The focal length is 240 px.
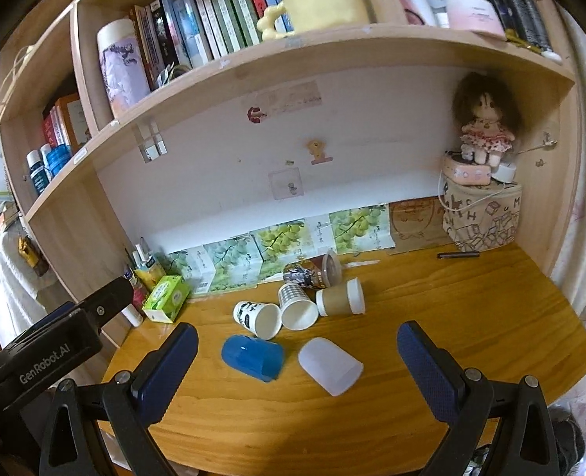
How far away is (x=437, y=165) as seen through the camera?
0.488m

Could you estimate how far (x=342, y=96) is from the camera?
1.420 ft

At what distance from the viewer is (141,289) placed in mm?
591

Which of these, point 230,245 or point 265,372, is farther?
point 230,245

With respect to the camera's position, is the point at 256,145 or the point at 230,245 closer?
the point at 256,145

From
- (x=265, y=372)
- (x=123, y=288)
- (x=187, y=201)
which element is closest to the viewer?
(x=123, y=288)

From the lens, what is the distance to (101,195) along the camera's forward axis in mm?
555

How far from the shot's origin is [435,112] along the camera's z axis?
1.387ft

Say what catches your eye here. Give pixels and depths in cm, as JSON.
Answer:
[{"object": "checked cup", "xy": [297, 306], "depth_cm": 41.6}, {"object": "panda cup", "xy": [258, 319], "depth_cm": 40.8}, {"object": "dark printed cup", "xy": [313, 273], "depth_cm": 47.1}, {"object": "blue cup", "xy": [253, 357], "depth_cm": 34.6}, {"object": "brown cup", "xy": [340, 297], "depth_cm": 40.9}, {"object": "white cup", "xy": [329, 365], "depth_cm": 30.6}]

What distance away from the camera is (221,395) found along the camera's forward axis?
0.341 meters

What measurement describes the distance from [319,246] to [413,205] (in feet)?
0.868

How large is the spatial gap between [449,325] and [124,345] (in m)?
0.771

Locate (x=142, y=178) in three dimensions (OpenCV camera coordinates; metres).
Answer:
(-0.401, -0.165, 0.545)

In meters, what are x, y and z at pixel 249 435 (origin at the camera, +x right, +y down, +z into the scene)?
(-0.068, 0.296, 0.270)

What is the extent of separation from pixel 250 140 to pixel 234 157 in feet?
0.182

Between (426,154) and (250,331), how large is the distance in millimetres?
537

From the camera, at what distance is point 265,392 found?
333 millimetres

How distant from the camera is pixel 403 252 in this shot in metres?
0.530
